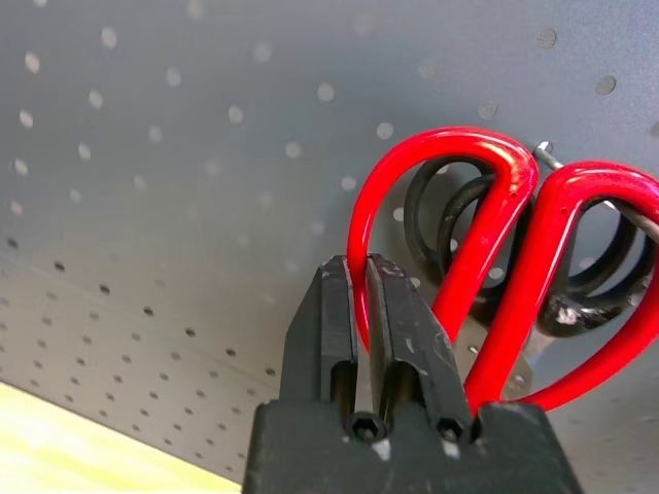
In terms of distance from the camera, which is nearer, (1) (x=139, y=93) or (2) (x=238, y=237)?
(1) (x=139, y=93)

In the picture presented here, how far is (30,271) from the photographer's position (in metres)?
0.21

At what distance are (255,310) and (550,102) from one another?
148mm

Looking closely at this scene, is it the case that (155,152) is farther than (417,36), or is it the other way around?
(155,152)

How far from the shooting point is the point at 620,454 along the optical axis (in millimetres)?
220

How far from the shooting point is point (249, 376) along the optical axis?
0.747ft

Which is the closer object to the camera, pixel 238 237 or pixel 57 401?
pixel 238 237

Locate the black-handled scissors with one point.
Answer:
(442, 205)

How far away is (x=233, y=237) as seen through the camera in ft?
0.57

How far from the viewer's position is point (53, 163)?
0.17 m

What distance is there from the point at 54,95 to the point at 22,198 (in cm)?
5.8

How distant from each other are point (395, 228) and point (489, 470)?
0.11 m

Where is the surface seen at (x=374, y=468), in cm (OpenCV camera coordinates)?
(0.6, 3.0, 5.4)

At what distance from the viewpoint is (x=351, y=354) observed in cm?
7.9

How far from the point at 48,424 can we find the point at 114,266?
0.518ft

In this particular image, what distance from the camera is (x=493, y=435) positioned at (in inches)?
2.37

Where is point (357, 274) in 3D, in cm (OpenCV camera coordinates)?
(0.9, 0.9, 12.1)

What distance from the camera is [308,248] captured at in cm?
17.3
